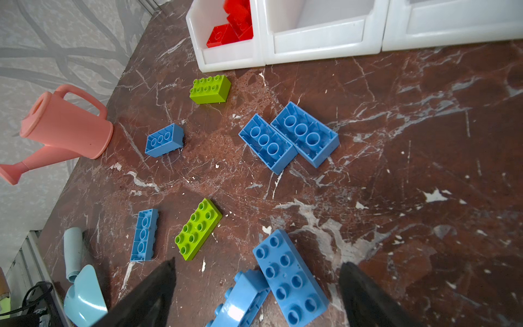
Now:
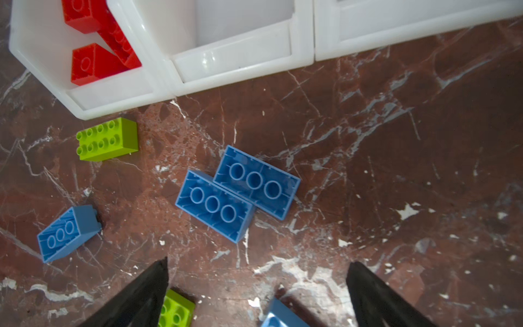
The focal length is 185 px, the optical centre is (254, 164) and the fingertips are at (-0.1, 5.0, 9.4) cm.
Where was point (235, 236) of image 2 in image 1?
[272, 164]
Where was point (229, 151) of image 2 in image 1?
[289, 106]
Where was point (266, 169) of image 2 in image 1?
[312, 123]
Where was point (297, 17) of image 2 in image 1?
[373, 12]
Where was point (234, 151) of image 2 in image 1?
[293, 106]
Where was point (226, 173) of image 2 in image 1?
[281, 122]
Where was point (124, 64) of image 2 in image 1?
[238, 38]
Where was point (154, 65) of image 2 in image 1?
[260, 37]
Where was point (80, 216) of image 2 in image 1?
[175, 130]
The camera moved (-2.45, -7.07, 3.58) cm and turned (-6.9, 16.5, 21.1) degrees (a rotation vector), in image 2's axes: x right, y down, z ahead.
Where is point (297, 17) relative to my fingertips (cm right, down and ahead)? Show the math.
Same point in image 1: (373, 12)
Lens distortion: small
Corrected for the turn = (373, 12) rotated by (6.9, -16.5, -21.1) degrees = (254, -37)
Shift in y = -37 − 17 = -54 px
Pixels from centre = -37 − 164 = -201 px
Depth = (focal length × move down − pixels from centre × move ahead) / shift = (185 × (-7.07) − (-201) × 3.58) / (-54) = (-1307.95 − (-719.58)) / (-54) = -588.37 / (-54) = 10.9 cm
Right of the camera ≈ 2.5 cm
Down from the camera ≈ -8.2 cm
From the fingertips = (right, down, depth) − fingertips = (2.5, -8.2, 10.9) − (-0.1, 5.0, 9.4) = (2.6, -13.2, 1.5) cm
Would the fingertips close on that exact spot? no
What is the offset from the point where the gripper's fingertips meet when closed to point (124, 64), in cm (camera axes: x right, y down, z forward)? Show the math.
Same point in image 1: (238, 38)
Lens distortion: small, but non-square pixels can throw off triangulation
Depth by eye ≈ 18.8 cm
Right of the camera ≈ -13.3 cm
Down from the camera ≈ -9.6 cm
From the fingertips = (right, down, depth) − fingertips = (-13.3, -9.6, 18.8) − (-0.1, 5.0, 9.4) = (-13.2, -14.6, 9.4) cm
Would the fingertips close on that exact spot? no
